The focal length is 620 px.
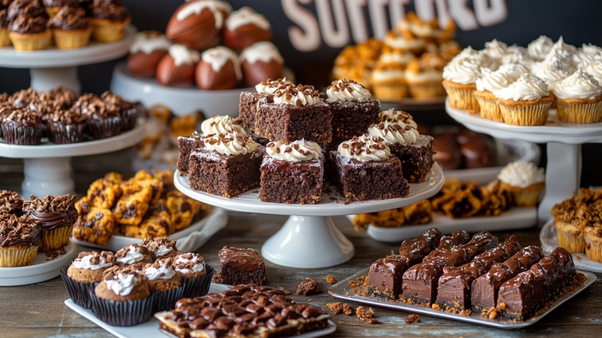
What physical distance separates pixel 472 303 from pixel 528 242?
1.07m

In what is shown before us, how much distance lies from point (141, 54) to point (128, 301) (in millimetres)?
2282

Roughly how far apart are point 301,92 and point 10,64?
191 centimetres

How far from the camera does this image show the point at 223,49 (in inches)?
157

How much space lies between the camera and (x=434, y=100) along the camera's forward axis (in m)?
4.23

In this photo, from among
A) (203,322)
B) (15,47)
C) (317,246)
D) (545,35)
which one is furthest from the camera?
(545,35)

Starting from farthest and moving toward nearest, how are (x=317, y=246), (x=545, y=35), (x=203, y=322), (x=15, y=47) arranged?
(x=545, y=35) → (x=15, y=47) → (x=317, y=246) → (x=203, y=322)

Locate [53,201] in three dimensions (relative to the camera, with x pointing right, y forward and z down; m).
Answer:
(-1.14, 2.83, 0.15)

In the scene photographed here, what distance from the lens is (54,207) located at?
2805 millimetres

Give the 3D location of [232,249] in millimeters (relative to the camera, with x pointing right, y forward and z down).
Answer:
(-309, 2783, 365)

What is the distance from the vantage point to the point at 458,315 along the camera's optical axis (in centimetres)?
237

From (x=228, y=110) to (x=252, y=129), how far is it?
0.97m

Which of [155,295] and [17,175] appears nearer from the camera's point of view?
[155,295]

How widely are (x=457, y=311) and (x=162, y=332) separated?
1.12m

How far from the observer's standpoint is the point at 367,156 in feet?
8.65

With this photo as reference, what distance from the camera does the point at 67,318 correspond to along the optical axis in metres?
2.49

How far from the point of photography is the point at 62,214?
2803 millimetres

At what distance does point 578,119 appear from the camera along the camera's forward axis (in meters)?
2.92

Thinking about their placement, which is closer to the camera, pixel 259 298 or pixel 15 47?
pixel 259 298

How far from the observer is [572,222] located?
2.90 meters

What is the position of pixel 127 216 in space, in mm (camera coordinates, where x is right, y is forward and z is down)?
(-858, 3047, 237)

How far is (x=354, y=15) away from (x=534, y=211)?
213 cm
